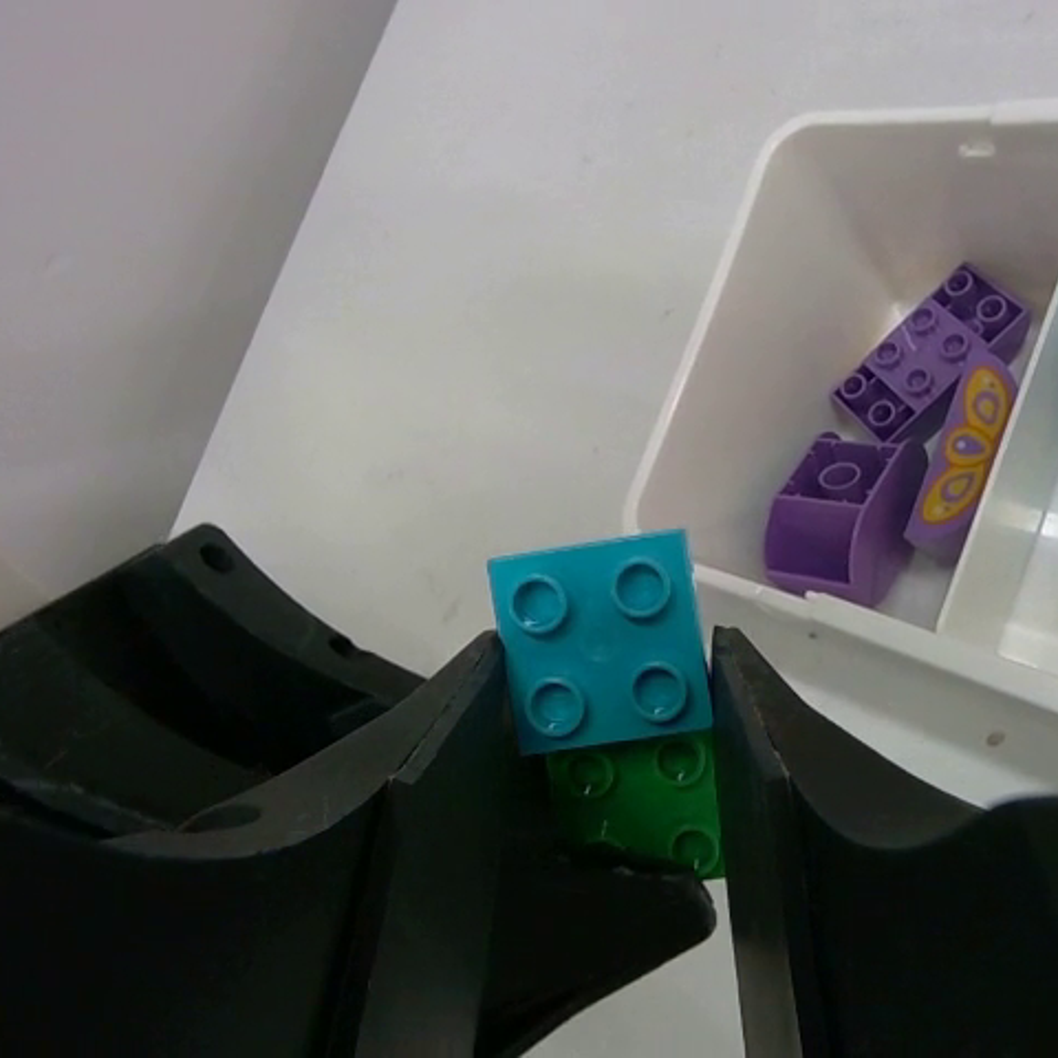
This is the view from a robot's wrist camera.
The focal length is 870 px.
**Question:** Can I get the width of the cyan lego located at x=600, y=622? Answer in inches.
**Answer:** about 1.2 inches

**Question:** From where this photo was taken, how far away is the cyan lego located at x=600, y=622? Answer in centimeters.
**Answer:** about 13.4 centimeters

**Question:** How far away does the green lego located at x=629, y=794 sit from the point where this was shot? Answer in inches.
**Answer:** about 5.6 inches

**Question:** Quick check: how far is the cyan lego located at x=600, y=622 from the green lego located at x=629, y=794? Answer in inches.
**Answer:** about 1.2 inches

